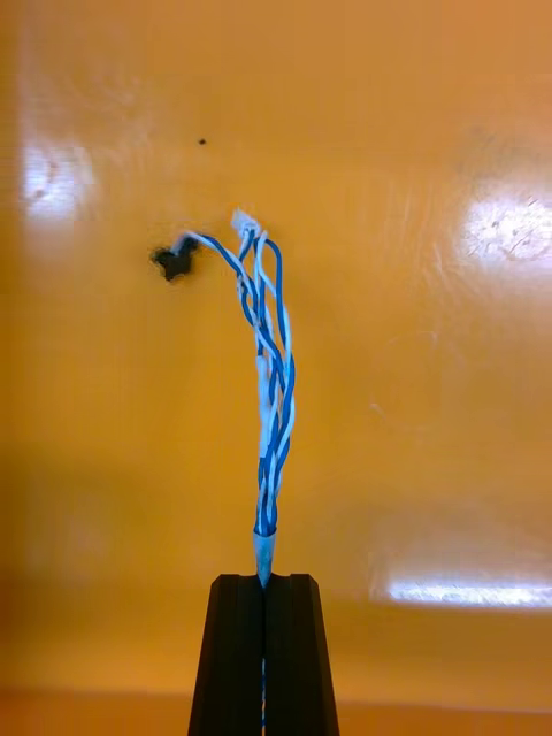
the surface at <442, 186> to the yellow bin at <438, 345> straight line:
1.9 inches.
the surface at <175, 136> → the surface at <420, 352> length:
3.9 inches.
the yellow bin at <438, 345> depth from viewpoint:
5.8 inches.
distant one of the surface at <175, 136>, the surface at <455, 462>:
The surface at <455, 462>.
